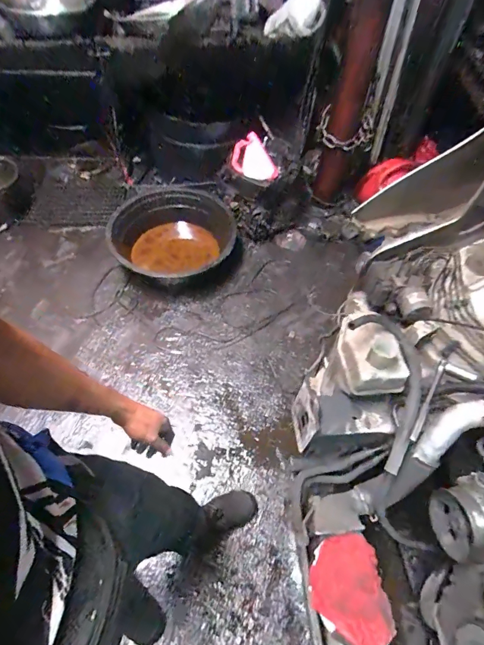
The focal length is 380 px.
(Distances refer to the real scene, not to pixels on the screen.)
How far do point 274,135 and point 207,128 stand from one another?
0.297 meters

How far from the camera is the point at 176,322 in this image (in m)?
1.702

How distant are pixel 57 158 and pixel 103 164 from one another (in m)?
0.234

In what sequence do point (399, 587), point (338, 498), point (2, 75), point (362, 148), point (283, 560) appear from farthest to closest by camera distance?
point (2, 75) > point (362, 148) > point (283, 560) > point (399, 587) > point (338, 498)

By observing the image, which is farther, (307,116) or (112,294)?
(112,294)

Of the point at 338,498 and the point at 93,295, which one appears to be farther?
the point at 93,295

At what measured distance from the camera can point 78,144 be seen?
1.896m

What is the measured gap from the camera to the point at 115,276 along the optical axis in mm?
1798

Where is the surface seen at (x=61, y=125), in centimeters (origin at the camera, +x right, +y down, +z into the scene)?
(-86.5, -94.8, 182.3)

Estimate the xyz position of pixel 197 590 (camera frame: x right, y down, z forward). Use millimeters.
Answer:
(-140, 840, 1190)

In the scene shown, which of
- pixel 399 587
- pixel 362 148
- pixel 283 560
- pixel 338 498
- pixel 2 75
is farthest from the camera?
pixel 2 75

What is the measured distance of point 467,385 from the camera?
0.898m

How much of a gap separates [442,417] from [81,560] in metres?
0.746

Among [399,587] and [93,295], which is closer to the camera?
[399,587]

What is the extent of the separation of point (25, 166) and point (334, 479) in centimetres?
201.1

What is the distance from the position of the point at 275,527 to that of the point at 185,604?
352 millimetres

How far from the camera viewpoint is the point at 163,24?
1.449 m

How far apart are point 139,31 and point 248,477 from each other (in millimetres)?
1745

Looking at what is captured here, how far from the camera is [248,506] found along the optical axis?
129.5 cm

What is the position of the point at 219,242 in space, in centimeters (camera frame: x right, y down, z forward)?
(-11.3, -40.5, 192.6)

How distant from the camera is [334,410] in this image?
87.6 cm

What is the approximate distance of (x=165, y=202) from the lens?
6.409 feet

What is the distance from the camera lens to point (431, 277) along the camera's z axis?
0.929 metres
